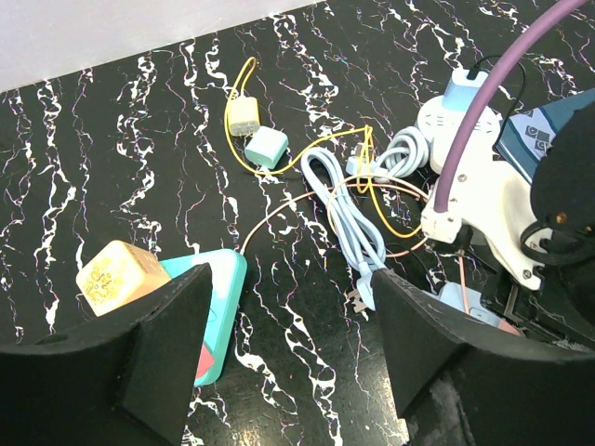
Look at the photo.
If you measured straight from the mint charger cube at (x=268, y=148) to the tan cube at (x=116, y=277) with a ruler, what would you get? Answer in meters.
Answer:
0.232 m
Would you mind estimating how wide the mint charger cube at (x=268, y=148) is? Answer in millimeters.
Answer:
45 mm
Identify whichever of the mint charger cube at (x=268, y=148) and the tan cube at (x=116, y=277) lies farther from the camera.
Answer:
the mint charger cube
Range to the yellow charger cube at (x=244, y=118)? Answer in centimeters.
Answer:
48.0 cm
